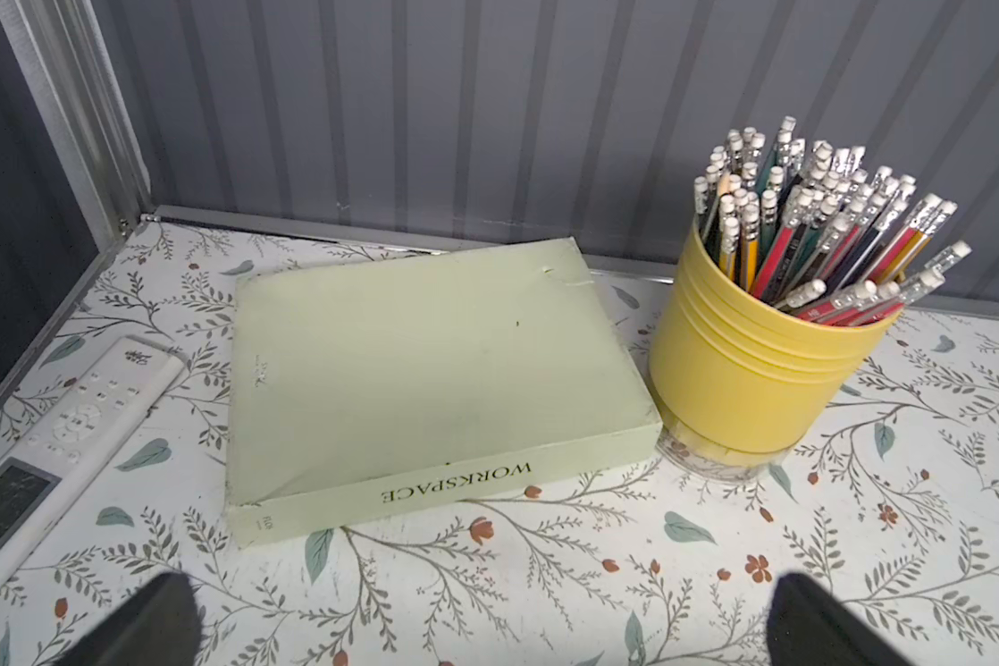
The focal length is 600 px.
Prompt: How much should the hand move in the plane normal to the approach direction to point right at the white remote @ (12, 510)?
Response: Shift 268mm to the left and 187mm down.

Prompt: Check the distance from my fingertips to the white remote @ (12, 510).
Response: Roughly 375mm.

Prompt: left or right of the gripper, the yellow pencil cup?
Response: Right, no doubt.

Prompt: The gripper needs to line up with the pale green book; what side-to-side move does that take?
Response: 29mm to the left, approximately.

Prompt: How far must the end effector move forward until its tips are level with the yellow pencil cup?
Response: About 211mm along the axis.

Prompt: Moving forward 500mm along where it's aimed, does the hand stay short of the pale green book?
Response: no

